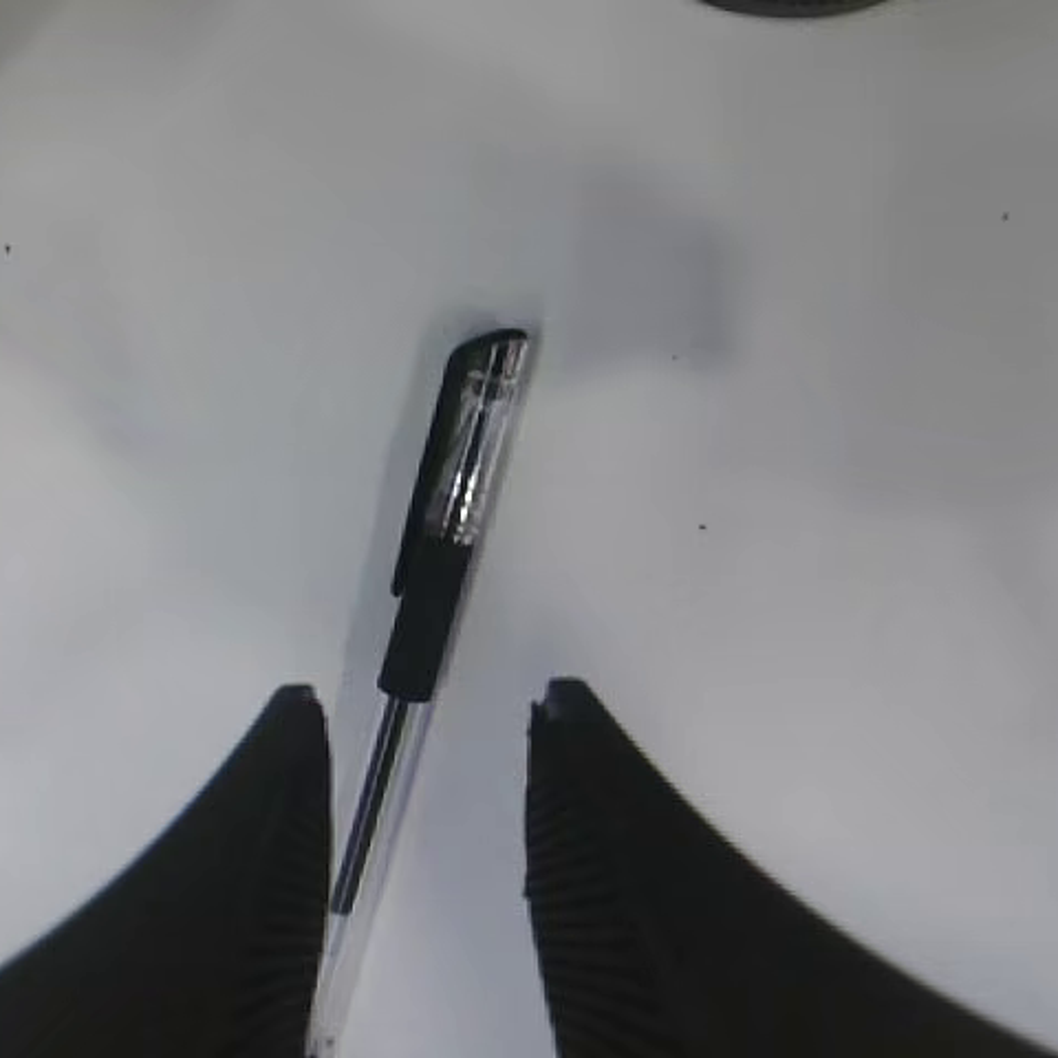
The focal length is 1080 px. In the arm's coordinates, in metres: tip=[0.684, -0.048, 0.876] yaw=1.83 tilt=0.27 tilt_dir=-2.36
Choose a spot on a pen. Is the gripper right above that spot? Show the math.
Pen: pixel (477, 402)
Going straight down, the gripper lands at: (466, 548)
Gap right in the image ≈ 0.002 m
Gap up in the image ≈ 0.025 m
Image right, in the arm's axes = (cos(yaw), sin(yaw)) = (cos(1.83), sin(1.83)) = (-0.256, 0.967)
Image up, in the arm's axes = (-sin(yaw), cos(yaw)) = (-0.967, -0.256)
Move = gap right * image right + gap up * image up = 0.002 * (-0.256, 0.967) + 0.025 * (-0.967, -0.256) = (-0.025, -0.004) m
Target = tip + move = (0.684, -0.048) + (-0.025, -0.004) = (0.659, -0.052) m
Length of the move = sqrt((-0.025)^2 + (-0.004)^2) = 0.025 m
Lined up (within 0.02 m)? 0.025 >= 0.02, so no
